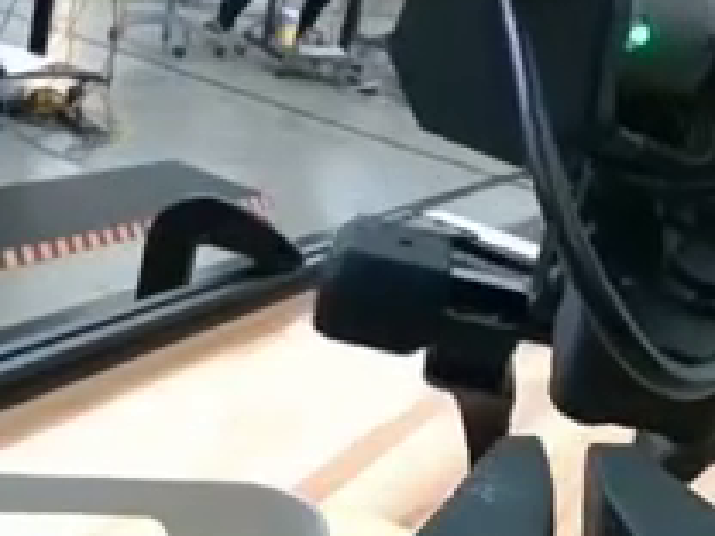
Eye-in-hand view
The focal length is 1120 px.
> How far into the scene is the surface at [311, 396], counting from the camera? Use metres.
~0.59 metres
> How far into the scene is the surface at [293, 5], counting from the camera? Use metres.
~5.39 metres
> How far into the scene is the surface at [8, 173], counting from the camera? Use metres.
~3.75 metres
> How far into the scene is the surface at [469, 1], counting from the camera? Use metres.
~0.26 metres
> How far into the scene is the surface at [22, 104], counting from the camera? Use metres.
~4.33 metres
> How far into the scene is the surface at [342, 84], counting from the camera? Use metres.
~5.58 metres
